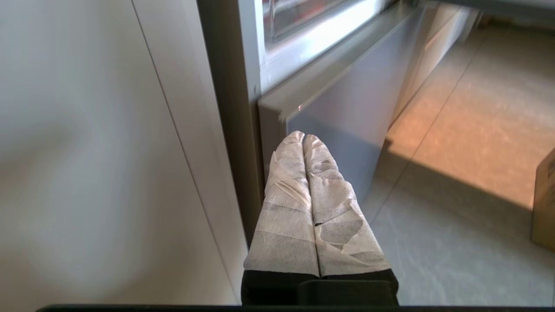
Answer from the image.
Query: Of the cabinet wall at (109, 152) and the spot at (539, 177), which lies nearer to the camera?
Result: Out of the cabinet wall at (109, 152) and the spot at (539, 177), closest to the camera is the cabinet wall at (109, 152).
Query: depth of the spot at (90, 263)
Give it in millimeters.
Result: Seen from the camera, the spot at (90, 263) lies at a depth of 325 mm.
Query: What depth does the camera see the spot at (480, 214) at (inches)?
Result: Relative to the camera, the spot at (480, 214) sits at a depth of 45.6 in.
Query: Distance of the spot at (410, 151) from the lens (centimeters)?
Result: The camera is separated from the spot at (410, 151) by 142.6 cm.
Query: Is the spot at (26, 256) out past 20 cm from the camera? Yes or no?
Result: yes
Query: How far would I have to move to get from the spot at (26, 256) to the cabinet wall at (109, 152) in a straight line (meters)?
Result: The spot at (26, 256) and the cabinet wall at (109, 152) sit about 0.118 m from each other.
